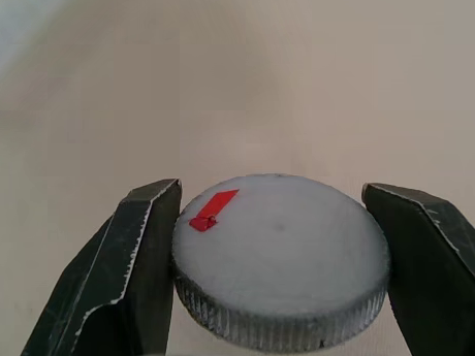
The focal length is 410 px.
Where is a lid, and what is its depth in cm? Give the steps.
Position in the image: (279, 258)
Opposite edges: (172, 253), (389, 274)
Apparent size = √((389 − 172)² + (274 − 253)²) = 218 px
True size ≈ 4.3 cm
Distance = focal length × true size ÷ apparent size = 410 × 4.3 ÷ 218 = 8.1 cm
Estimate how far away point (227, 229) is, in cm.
8.5
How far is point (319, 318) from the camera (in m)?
0.069
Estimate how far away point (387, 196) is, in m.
0.088
